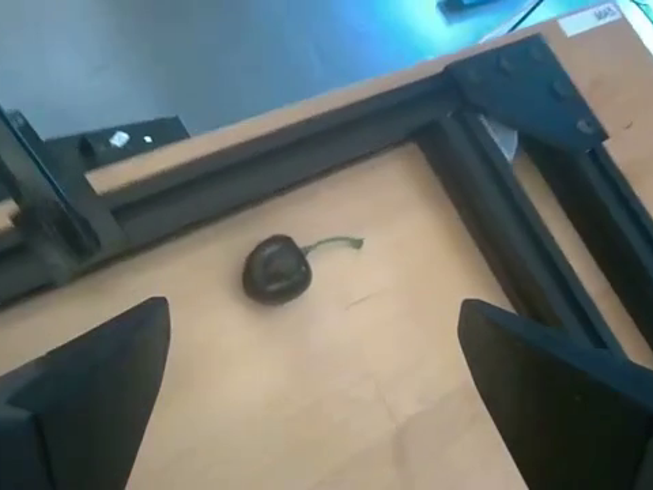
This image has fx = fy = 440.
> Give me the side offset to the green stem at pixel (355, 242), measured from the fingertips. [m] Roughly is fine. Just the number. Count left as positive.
-0.02
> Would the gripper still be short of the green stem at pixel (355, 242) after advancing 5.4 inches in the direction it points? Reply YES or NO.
NO.
